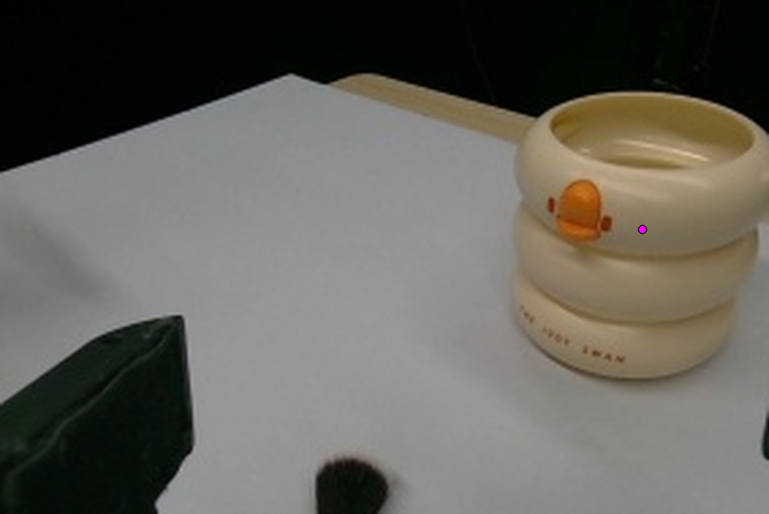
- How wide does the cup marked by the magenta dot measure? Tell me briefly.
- Something like 9.5 cm.
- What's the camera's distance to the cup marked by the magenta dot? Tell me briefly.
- Around 21.0 cm.
